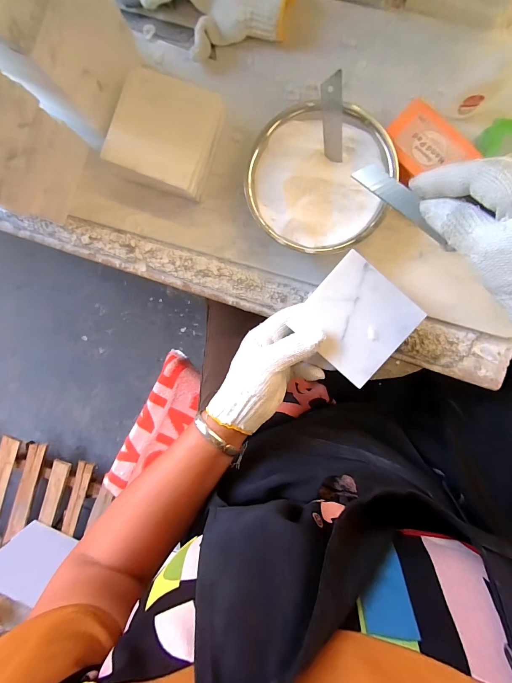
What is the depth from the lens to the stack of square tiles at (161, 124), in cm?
33.0
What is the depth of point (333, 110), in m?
0.287
